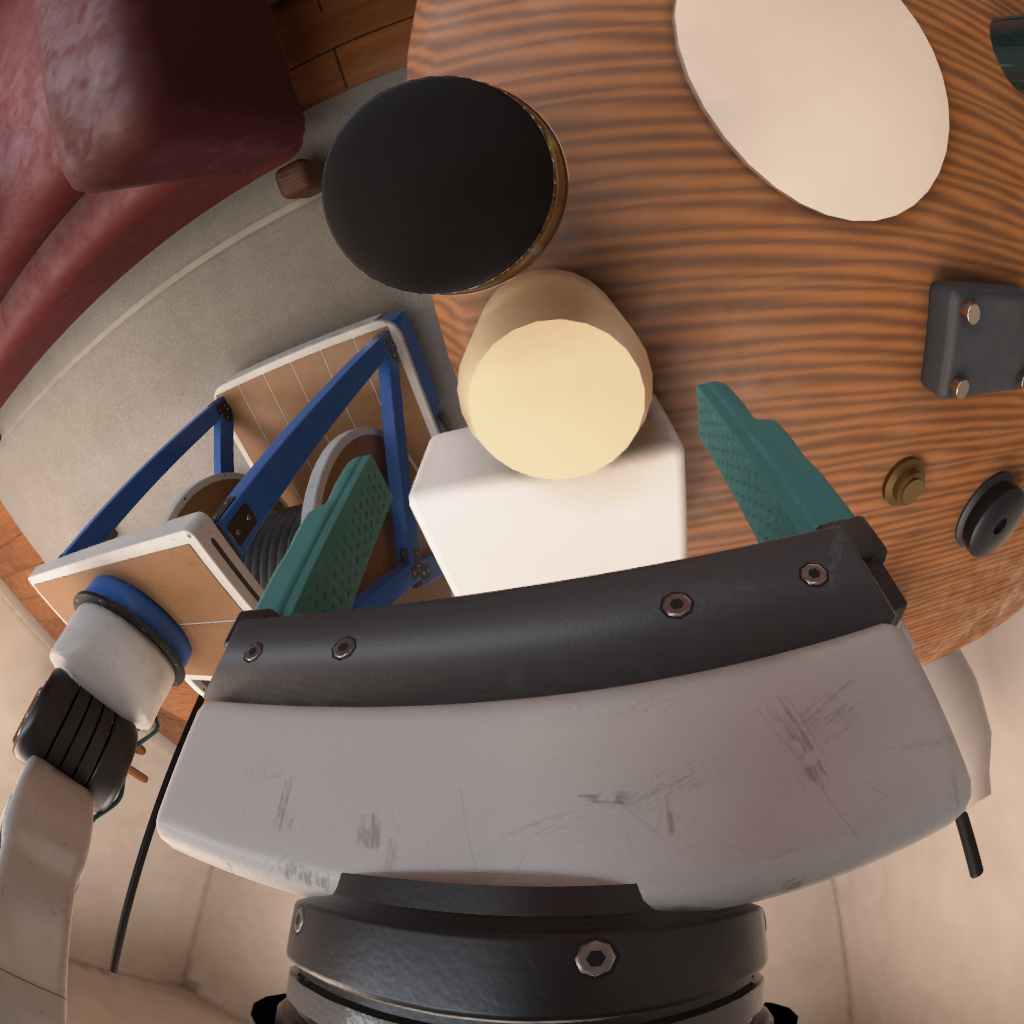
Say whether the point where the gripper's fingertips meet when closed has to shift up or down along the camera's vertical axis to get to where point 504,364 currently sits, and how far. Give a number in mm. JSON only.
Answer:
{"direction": "up", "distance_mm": 37}

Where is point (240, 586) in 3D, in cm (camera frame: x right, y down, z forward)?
(-26.9, 7.4, 39.7)

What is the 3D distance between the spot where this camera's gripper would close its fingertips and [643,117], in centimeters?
20.8

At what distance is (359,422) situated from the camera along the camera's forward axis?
1.031 meters

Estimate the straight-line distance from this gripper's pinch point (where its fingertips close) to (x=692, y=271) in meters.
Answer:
0.180

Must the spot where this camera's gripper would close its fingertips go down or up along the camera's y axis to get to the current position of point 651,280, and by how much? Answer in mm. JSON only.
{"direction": "up", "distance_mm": 115}

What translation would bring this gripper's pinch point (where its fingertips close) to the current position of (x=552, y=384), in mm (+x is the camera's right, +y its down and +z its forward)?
(10, -30, 34)

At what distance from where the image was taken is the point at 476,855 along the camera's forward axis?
38mm

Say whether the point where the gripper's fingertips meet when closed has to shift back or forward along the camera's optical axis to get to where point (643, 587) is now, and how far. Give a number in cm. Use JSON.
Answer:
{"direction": "back", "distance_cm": 8.9}

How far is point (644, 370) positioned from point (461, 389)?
80 mm

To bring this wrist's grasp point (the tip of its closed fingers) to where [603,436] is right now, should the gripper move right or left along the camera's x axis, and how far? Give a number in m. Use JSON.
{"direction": "right", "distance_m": 0.033}

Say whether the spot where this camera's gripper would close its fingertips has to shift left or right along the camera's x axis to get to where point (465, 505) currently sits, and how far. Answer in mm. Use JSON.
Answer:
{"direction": "left", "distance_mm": 33}

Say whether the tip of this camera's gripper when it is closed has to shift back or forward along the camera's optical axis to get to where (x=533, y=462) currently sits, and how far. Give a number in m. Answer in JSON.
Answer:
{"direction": "forward", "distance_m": 0.058}

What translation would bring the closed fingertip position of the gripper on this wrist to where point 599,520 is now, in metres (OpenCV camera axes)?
(0.043, 0.028, 0.109)

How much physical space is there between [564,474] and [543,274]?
0.369 feet

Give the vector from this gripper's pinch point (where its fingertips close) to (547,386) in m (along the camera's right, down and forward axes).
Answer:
(0.008, -0.029, 0.035)

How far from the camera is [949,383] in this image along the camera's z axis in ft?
0.736

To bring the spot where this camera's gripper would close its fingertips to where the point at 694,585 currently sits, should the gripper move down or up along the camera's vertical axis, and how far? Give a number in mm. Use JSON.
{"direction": "down", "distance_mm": 33}

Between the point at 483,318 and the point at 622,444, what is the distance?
0.288ft

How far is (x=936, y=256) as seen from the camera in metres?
0.193
